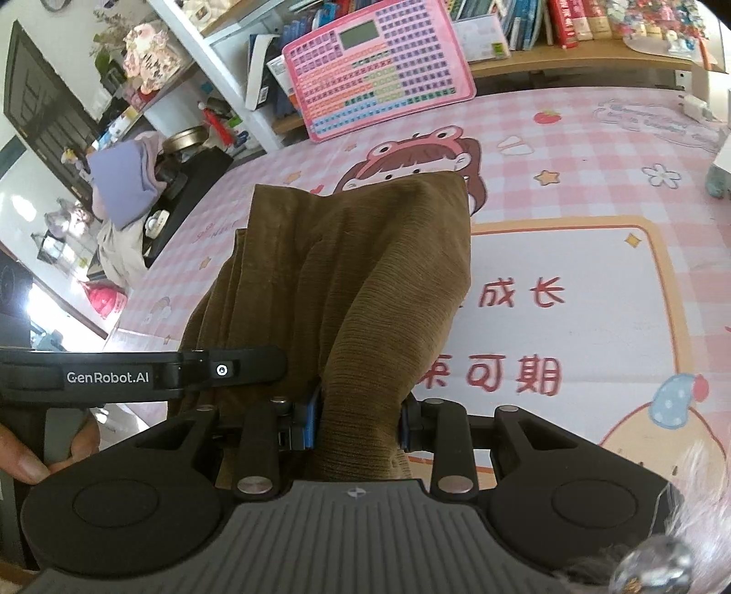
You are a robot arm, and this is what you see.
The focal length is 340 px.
Identify the one closer to the camera: the pink keyboard toy @ x=379, y=68 or the garment @ x=366, y=283. the garment
Identify the one closer to the camera: the surface at x=241, y=157 or the surface at x=535, y=162. the surface at x=535, y=162
Identify the one closer to the camera: the surface at x=391, y=92 or the surface at x=435, y=284. the surface at x=435, y=284
Identify the one closer to the camera: the surface at x=352, y=185 or the surface at x=362, y=133. the surface at x=352, y=185
What's the depth of the surface at x=583, y=211 in this frame? Round it. 23 centimeters
Estimate how far the surface at x=391, y=92 lies from the pink keyboard toy @ x=379, y=68 in the physical scene. Round it. 5 centimeters
